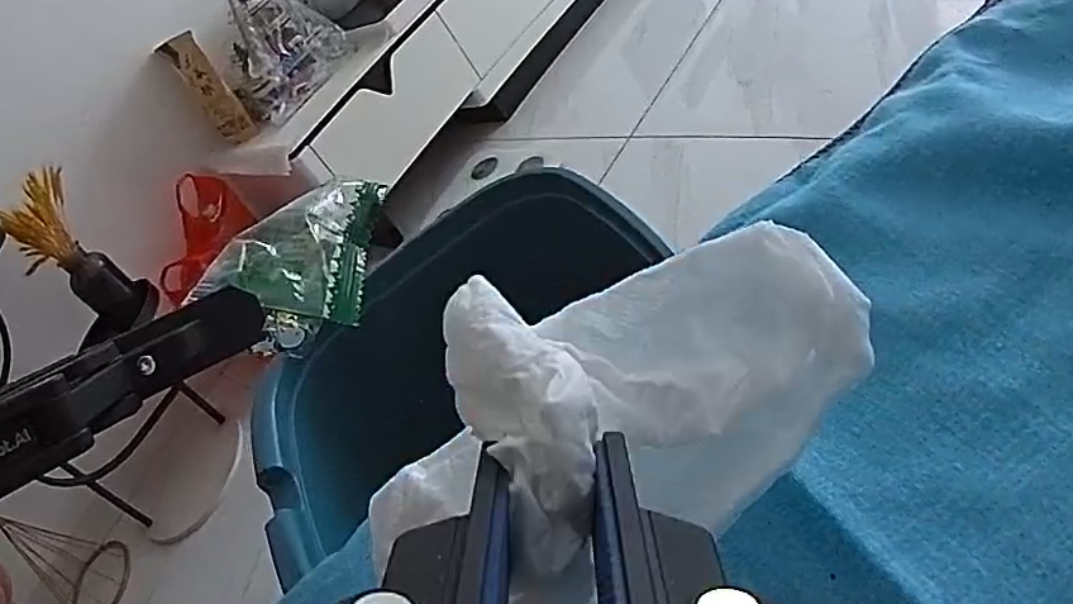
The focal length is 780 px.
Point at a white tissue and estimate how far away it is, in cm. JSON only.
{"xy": [718, 355], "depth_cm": 13.0}
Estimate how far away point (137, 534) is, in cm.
150.3
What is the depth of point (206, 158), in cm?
168.1
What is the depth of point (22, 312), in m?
1.397
